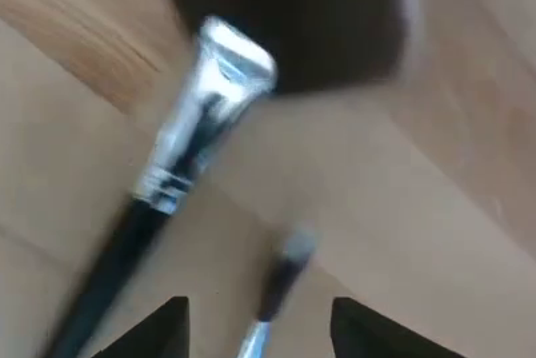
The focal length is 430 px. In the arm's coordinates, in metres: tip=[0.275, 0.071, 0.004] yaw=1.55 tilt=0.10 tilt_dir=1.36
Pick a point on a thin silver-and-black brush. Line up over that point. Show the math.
Thin silver-and-black brush: at (251, 345)
Spot straight below the gripper: (247, 269)
Gap right in the image: about 0.002 m
Gap up in the image: about -0.027 m
Image right, in the arm's axes = (cos(yaw), sin(yaw)) = (cos(1.55), sin(1.55)) = (0.021, 1.000)
Image up, in the arm's axes = (-sin(yaw), cos(yaw)) = (-1.000, 0.021)
Move = gap right * image right + gap up * image up = 0.002 * (0.021, 1.000) + (-0.027) * (-1.000, 0.021) = (0.027, 0.001) m
Goal = tip + move = (0.275, 0.071) + (0.027, 0.001) = (0.302, 0.072) m
Distance to move = sqrt(0.027^2 + 0.001^2) = 0.027 m
Lined up before moving (within 0.02 m)? 0.027 >= 0.02, so no
